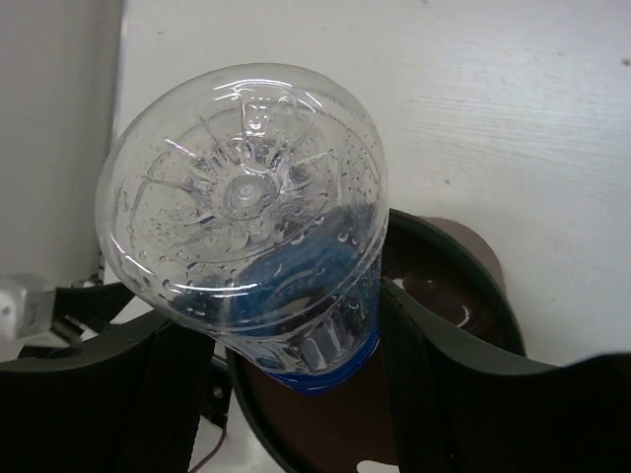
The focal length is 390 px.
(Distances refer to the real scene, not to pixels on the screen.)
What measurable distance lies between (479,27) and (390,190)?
19.6 cm

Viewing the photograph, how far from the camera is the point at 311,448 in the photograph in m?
0.275

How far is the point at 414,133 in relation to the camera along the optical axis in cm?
44.7

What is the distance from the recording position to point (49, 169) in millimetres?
680

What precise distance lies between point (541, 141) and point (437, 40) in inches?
6.22

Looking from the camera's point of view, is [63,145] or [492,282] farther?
[63,145]

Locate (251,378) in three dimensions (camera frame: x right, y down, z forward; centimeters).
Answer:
(-4.7, 10.1, 28.6)

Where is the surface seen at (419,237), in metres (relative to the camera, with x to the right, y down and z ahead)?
(0.056, -0.002, 0.210)

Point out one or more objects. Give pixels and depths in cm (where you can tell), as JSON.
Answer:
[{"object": "bin", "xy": [449, 281], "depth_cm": 21.0}, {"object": "bottle", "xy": [246, 197]}]

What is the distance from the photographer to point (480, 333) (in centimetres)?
20.4

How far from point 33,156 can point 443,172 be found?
2.181 feet

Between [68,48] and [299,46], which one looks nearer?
[299,46]

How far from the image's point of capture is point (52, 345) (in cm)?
34.1

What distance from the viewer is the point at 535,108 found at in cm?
38.8

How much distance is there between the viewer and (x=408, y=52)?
17.34 inches

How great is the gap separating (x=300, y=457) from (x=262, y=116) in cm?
23.9

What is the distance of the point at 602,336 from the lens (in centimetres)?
38.1

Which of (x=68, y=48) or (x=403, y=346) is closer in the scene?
(x=403, y=346)
